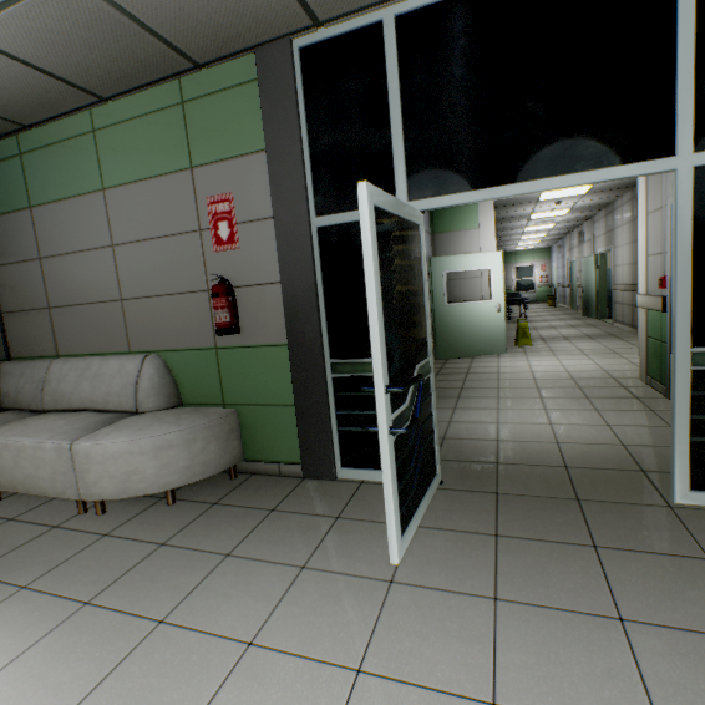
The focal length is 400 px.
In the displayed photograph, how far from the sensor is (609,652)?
1.55 m

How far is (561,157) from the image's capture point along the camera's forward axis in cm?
239

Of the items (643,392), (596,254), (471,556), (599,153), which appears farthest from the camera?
(596,254)

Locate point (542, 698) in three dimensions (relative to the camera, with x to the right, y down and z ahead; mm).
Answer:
(667, 1208, 1405)

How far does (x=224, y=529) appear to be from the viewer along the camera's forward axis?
267 centimetres

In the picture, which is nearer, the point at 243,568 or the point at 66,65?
the point at 243,568

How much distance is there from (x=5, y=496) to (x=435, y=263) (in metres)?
6.91

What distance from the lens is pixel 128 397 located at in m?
3.50

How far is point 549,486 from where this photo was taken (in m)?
2.81

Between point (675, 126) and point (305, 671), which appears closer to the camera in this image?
point (305, 671)

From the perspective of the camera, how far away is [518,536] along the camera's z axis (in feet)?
7.53

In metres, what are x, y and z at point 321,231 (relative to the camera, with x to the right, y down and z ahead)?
(-0.23, -0.92, 3.00)

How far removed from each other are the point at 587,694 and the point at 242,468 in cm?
281

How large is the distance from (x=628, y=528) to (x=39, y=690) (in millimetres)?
2916

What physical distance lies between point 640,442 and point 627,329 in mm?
7818

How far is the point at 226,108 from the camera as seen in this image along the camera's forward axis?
3069 mm

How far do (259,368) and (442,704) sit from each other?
2480 millimetres

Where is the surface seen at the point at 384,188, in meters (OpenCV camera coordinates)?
(0.23, -1.16, 2.78)

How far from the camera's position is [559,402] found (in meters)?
4.63

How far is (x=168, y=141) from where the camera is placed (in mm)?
3296

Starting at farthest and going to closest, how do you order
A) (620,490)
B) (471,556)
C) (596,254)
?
(596,254) → (620,490) → (471,556)

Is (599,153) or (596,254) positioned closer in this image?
(599,153)

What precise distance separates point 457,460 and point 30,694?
2824 mm
